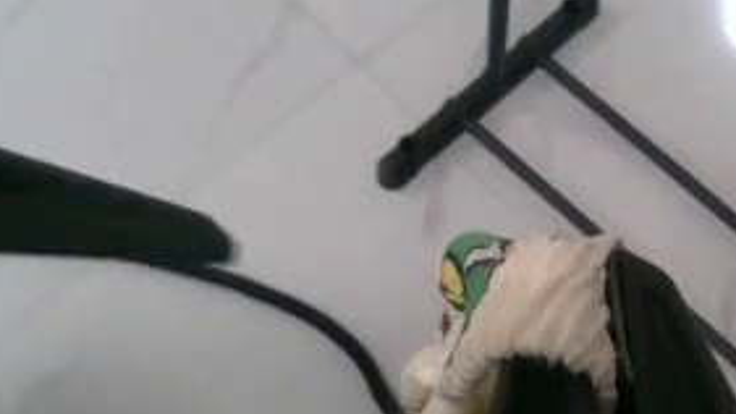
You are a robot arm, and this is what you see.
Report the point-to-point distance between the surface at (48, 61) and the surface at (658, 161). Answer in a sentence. The Euclidean distance from the surface at (48, 61) to the surface at (658, 161) measures 80.9 centimeters.
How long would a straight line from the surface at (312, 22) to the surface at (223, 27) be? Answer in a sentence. The segment joining the surface at (312, 22) and the surface at (223, 27) has a length of 11.8 centimeters.
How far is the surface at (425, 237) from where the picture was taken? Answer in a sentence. The camera depth at the surface at (425, 237) is 106.8 centimeters.
